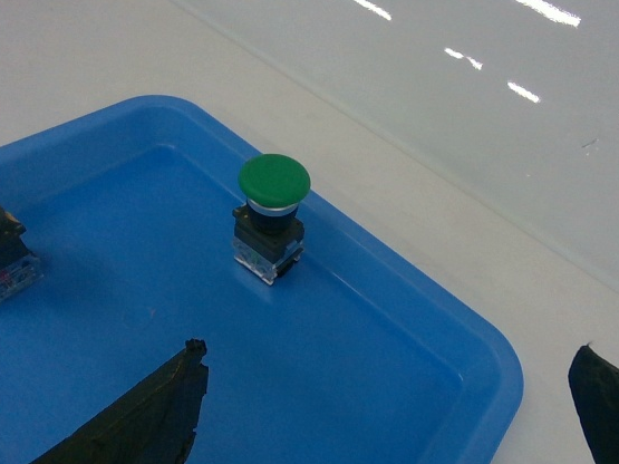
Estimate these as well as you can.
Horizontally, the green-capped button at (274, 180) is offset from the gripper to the left.
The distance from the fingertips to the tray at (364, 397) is 17 cm.
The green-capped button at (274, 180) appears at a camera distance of 23 cm.
